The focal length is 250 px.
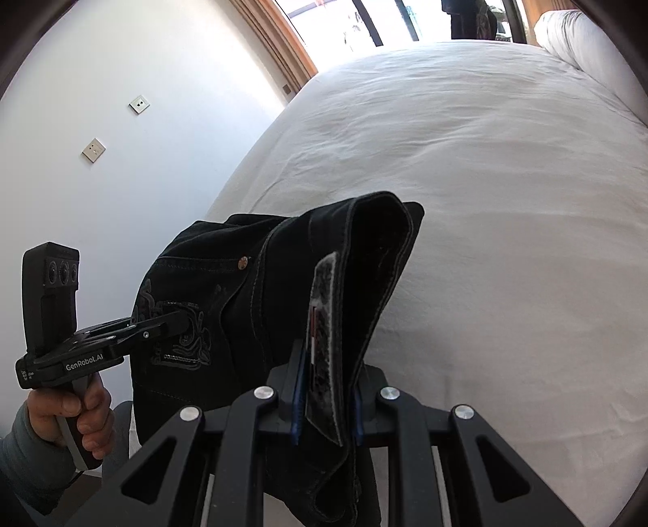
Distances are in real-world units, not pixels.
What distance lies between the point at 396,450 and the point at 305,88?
96.7 centimetres

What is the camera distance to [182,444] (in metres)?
0.051

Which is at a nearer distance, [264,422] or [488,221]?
[264,422]

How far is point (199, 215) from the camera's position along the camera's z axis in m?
1.282

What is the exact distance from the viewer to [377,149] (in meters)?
0.328

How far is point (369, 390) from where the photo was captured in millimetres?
83

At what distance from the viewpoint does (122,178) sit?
0.827 meters

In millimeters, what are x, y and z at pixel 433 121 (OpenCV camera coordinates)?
(179, -262, 318)

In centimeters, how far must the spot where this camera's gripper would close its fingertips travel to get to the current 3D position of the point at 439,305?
11.5

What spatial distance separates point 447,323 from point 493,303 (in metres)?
0.045

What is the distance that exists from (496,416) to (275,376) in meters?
0.164

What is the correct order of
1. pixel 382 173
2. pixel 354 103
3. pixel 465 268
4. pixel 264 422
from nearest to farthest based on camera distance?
pixel 264 422
pixel 465 268
pixel 382 173
pixel 354 103

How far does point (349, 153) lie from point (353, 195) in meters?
0.107

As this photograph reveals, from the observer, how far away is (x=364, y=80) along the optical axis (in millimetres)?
531

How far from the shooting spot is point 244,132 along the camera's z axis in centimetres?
155.3

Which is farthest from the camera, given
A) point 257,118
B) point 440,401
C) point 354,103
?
point 257,118

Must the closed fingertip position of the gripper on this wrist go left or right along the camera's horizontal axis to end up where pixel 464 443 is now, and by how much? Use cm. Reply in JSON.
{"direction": "right", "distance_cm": 3.9}

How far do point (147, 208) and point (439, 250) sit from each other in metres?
1.293

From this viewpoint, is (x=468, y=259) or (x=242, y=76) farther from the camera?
(x=242, y=76)

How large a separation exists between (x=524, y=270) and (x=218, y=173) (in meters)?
1.633

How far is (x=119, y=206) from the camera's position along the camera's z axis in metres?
0.840

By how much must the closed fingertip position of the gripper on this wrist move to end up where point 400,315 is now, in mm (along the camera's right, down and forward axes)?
(63, -8, 73)

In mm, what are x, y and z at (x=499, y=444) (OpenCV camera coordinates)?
(51, 48, 47)

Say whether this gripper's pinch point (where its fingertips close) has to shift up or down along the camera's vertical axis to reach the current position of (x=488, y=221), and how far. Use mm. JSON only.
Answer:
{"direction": "up", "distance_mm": 96}

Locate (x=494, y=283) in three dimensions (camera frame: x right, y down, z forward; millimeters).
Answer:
(146, 1, 179)

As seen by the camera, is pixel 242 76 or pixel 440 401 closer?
pixel 440 401

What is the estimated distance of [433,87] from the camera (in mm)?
382
